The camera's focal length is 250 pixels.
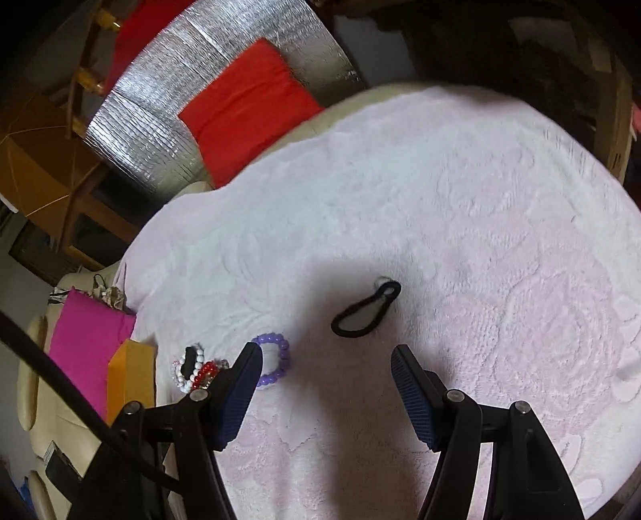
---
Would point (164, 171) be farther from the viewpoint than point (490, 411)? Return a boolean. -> True
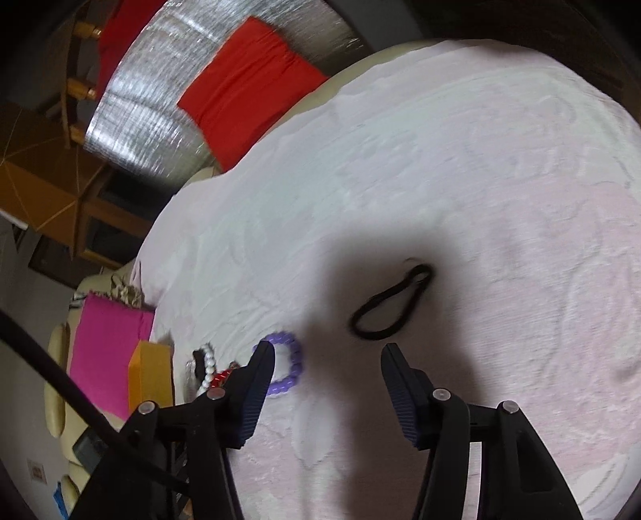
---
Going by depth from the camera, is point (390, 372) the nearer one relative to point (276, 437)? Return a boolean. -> True
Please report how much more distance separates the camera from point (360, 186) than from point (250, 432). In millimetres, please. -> 130 mm.
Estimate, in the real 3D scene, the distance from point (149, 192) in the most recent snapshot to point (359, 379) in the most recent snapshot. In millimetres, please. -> 1168 mm.
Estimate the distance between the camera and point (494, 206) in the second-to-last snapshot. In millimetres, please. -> 173 mm.
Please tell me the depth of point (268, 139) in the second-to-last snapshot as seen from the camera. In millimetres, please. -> 593 mm.
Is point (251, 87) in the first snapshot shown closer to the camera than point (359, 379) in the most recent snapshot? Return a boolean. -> False
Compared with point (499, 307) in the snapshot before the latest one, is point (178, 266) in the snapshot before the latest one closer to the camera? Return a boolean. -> False
